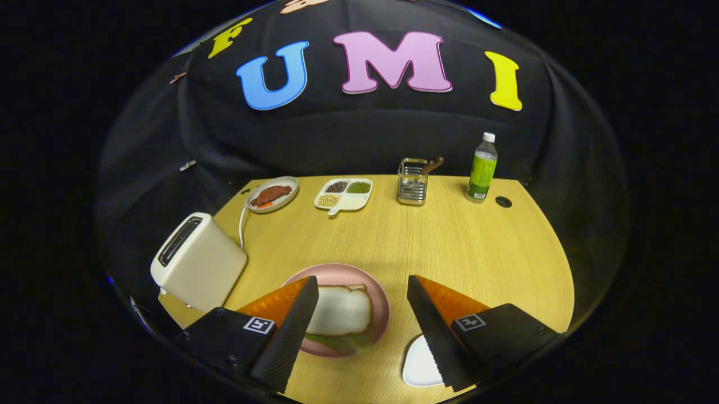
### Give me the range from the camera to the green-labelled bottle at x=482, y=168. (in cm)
The depth of the green-labelled bottle at x=482, y=168 is 37.1 cm.

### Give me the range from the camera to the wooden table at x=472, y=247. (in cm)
The depth of the wooden table at x=472, y=247 is 32.8 cm.

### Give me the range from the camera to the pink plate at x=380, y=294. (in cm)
The depth of the pink plate at x=380, y=294 is 26.7 cm.

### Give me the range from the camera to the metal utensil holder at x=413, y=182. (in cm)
The depth of the metal utensil holder at x=413, y=182 is 43.9 cm.

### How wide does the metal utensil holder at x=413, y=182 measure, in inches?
In reality, the metal utensil holder at x=413, y=182 is 2.9 in wide.

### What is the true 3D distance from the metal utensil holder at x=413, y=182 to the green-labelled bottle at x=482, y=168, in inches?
The real-world distance between the metal utensil holder at x=413, y=182 and the green-labelled bottle at x=482, y=168 is approximately 7.2 in.

